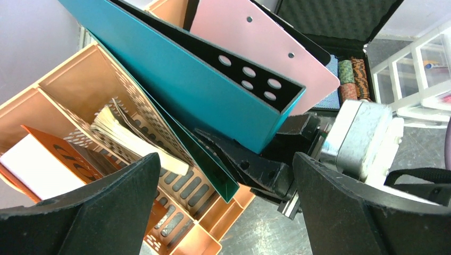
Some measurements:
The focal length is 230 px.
Operator: whats the distance gripper tips -> the pink clipboard @ (232,24)
Robot: approximately 233 mm
Operator: Give the lateral move that would center the gripper on the organizer @ (100,78).
Robot: 166 mm to the left
Operator: Looking down the gripper's axis, how far ahead of the tips is the organizer @ (100,78)?
Robot: approximately 163 mm
